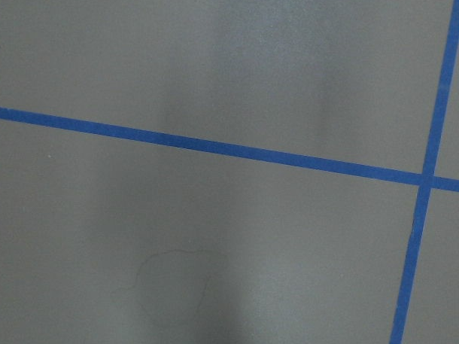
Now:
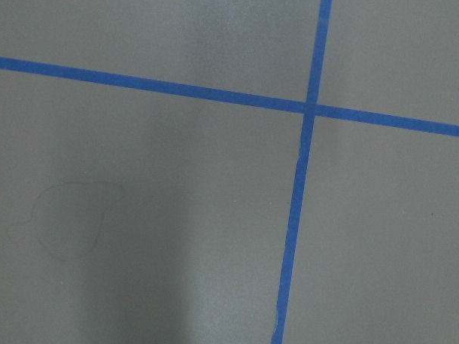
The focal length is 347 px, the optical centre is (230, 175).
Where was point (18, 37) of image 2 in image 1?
[128, 104]
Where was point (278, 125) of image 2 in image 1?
[390, 197]
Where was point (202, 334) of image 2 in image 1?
out of view
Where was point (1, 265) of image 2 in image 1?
[106, 328]
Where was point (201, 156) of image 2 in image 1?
[307, 227]
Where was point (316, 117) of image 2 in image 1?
[432, 189]
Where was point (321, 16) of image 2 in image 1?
[442, 82]
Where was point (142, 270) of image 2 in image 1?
[243, 341]
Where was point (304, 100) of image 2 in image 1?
[420, 171]
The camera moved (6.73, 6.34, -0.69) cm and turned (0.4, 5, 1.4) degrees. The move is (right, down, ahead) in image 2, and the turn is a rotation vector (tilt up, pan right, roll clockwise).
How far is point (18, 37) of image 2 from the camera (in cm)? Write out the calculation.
In image 1: (128, 104)
Lens distortion: small
Without the rotation = (128, 104) rotated by (-0.4, -5, -1.4) degrees = (93, 107)
Parallax in x = 93 - 18 = 75 px
Pixels from centre = 93 - 230 = -137 px
Depth = (focal length * move right - pixels from centre * move ahead) / parallax = (347 * 6.73 - (-137) * (-0.69)) / 75 = (2335.31 - 94.53) / 75 = 2240.78 / 75 = 29.9 cm
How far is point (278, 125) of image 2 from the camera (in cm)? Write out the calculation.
In image 1: (390, 197)
Lens distortion: small
Without the rotation = (390, 197) rotated by (-0.4, -5, -1.4) degrees = (355, 195)
Parallax in x = 355 - 278 = 77 px
Pixels from centre = 355 - 230 = 125 px
Depth = (focal length * move right - pixels from centre * move ahead) / parallax = (347 * 6.73 - 125 * (-0.69)) / 77 = (2335.31 - (-86.25)) / 77 = 2421.56 / 77 = 31.4 cm
